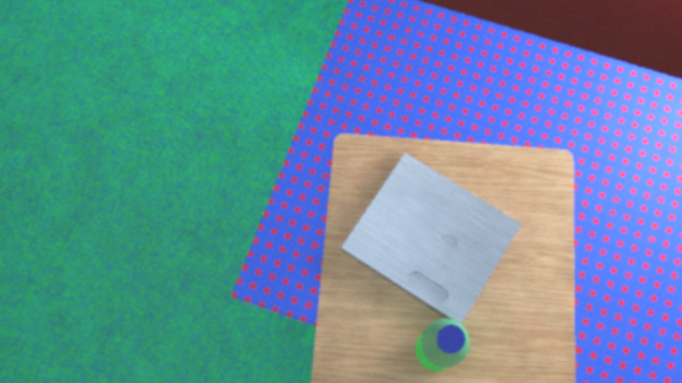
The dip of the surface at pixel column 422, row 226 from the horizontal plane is 0°.
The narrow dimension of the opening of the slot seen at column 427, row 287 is 2.3 cm.
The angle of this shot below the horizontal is 74°.
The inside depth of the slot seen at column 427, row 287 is 0.7 cm.
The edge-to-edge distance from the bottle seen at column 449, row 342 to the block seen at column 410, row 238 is 1.4 cm.
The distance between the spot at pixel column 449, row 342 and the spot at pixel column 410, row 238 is 20.9 cm.
